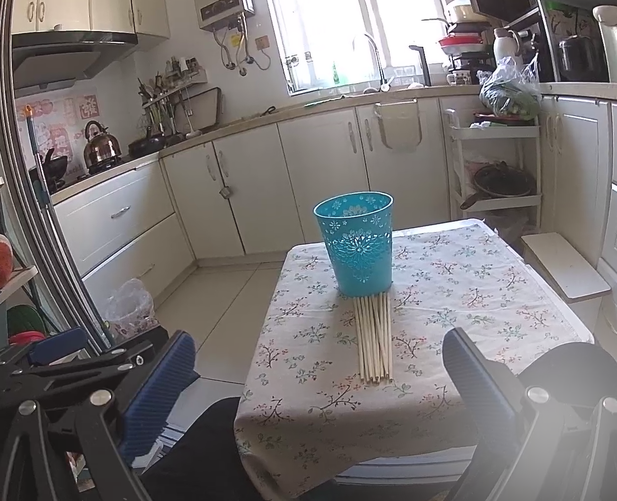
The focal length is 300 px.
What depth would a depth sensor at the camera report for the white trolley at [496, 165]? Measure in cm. 106.9 cm.
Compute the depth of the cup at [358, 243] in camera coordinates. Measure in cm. 47.6 cm.
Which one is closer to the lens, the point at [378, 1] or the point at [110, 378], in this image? The point at [110, 378].
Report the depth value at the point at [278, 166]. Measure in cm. 142.7 cm.
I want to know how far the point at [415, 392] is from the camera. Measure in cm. 31.6 cm.
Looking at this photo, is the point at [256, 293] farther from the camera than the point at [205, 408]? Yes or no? Yes.
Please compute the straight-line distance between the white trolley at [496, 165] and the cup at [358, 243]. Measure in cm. 98.9 cm.
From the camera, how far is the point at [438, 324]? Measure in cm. 41.5 cm.
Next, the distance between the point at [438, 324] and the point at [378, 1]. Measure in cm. 194.6 cm.
